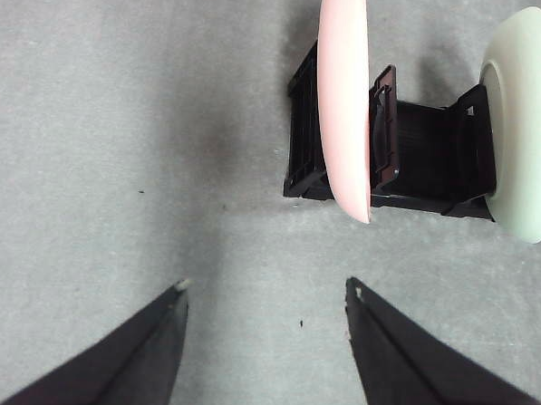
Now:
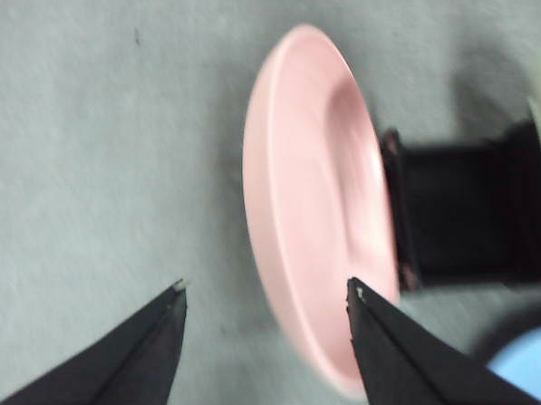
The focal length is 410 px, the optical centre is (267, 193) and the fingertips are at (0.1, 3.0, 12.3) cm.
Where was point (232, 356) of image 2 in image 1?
[228, 229]
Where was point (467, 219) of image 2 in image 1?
[421, 160]
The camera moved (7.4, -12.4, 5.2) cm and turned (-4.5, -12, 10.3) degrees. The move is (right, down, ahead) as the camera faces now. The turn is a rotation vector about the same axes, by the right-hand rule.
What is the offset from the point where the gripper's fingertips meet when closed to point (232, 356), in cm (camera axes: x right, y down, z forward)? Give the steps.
In image 1: (228, 229)
Lens distortion: small
Corrected for the turn = (228, 229) rotated by (4.5, 12, -10.3) degrees = (318, 195)
Shift in y = 195 − 356 = -161 px
Pixels from centre = 195 − 193 = 2 px
Depth = (focal length × move down − pixels from centre × move ahead) / shift = (410 × (-12.4) − 2 × 5.2) / (-161) = (-5084 − 10.4) / (-161) = -5094.4 / (-161) = 31.6 cm
Right of the camera = (x − centre x) × depth / focal length = (232 − 267) × 31.6 / 410 = -2.7 cm
Down from the camera = (y − centre y) × depth / focal length = (356 − 193) × 31.6 / 410 = 12.6 cm
From the fingertips = (right, down, depth) − fingertips = (-2.7, 12.6, 31.6) − (0.1, 3.0, 12.3) = (-2.8, 9.6, 19.3) cm
Would the fingertips close on that exact spot? no
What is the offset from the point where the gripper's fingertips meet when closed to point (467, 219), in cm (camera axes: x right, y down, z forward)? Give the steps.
In image 1: (421, 160)
Lens distortion: small
Corrected for the turn = (421, 160) rotated by (4.5, 12, -10.3) degrees = (518, 83)
Shift in y = 83 − 219 = -136 px
Pixels from centre = 83 − 193 = -110 px
Depth = (focal length × move down − pixels from centre × move ahead) / shift = (410 × (-12.4) − (-110) × 5.2) / (-136) = (-5084 − (-572)) / (-136) = -4512 / (-136) = 33.2 cm
Right of the camera ≈ 16.0 cm
Down from the camera ≈ 2.1 cm
From the fingertips = (right, down, depth) − fingertips = (16.0, 2.1, 33.2) − (0.1, 3.0, 12.3) = (15.9, -0.9, 20.9) cm
Would the fingertips close on that exact spot? no
